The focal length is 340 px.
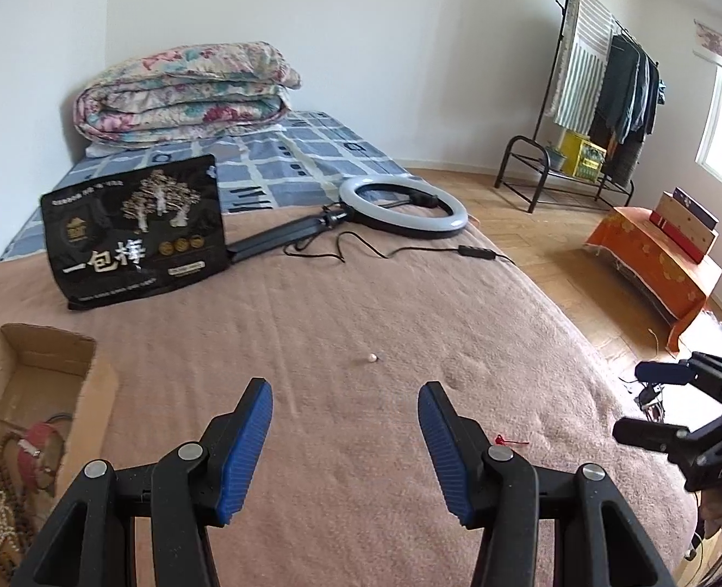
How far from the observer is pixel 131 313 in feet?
1.096

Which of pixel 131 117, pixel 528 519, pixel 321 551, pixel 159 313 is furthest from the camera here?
pixel 131 117

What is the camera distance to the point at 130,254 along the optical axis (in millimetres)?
333

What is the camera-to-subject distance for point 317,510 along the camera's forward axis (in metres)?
0.219

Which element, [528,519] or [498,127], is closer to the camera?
[528,519]

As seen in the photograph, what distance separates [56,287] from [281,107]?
2.979ft

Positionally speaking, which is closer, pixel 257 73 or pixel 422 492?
pixel 422 492

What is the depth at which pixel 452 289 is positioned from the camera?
0.467 meters

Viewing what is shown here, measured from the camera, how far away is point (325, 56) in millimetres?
1289

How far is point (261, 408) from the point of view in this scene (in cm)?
10.5

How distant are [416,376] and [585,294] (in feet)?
3.972

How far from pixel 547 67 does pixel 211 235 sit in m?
2.459

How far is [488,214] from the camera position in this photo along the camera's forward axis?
154.9 cm

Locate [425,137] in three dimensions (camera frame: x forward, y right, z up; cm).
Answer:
(178.2, 38.2, 90.2)

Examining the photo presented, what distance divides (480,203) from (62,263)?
1.726m

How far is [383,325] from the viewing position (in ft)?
1.275

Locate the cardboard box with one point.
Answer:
(85, 372)

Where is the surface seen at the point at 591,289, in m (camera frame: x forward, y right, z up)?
(1.206, 0.999, 0.023)
